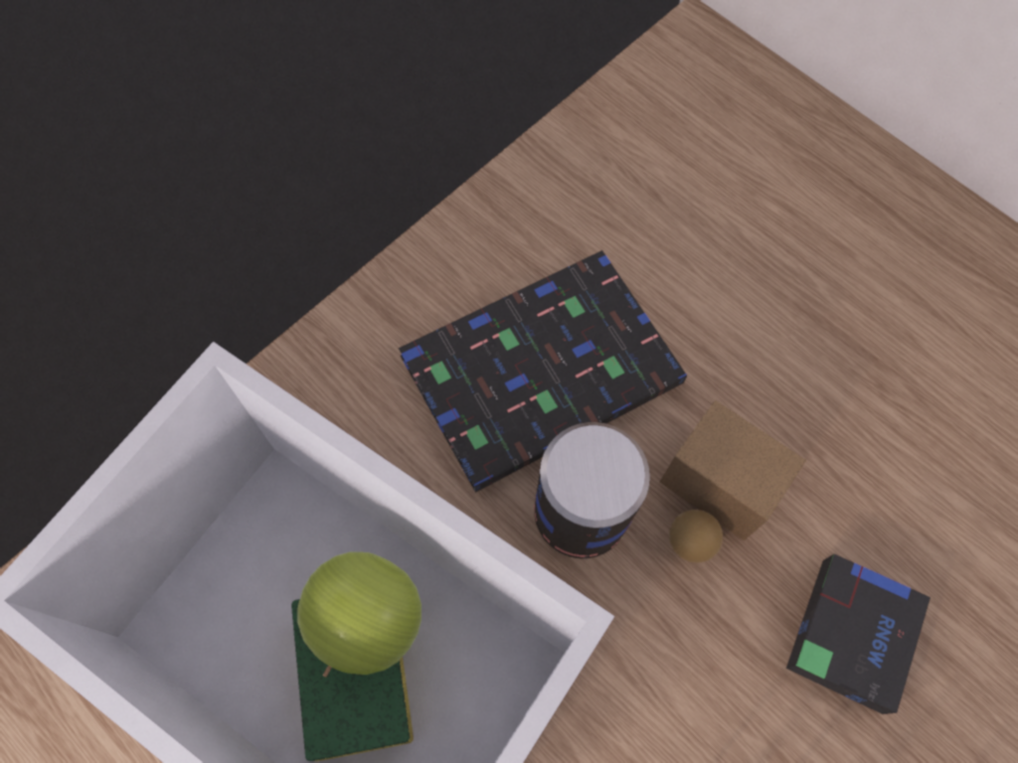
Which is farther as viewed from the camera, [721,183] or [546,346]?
[721,183]

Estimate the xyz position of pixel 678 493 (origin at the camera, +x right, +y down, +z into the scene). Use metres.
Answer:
(0.133, 0.088, 0.708)

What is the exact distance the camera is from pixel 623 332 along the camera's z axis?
2.459 ft

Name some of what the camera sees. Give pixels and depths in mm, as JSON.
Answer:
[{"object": "box", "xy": [859, 634], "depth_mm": 648}, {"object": "book", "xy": [540, 368], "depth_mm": 736}]

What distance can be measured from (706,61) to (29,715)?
0.81 meters

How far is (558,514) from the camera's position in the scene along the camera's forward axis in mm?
601

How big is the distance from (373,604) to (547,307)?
0.31 metres

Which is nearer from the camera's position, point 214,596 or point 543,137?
point 214,596

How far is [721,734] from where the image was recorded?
645 mm

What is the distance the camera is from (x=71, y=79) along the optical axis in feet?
5.42

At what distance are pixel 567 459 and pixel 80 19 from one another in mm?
1577

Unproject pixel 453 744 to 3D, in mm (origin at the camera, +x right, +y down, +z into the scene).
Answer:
(-39, 257, 637)

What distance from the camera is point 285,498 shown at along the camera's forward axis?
0.70 metres

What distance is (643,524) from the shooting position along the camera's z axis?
0.70 meters

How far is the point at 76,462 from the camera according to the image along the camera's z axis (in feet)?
4.50

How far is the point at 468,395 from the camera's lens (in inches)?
28.55

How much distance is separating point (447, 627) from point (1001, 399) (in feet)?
1.61

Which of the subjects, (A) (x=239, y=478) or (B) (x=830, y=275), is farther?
(B) (x=830, y=275)
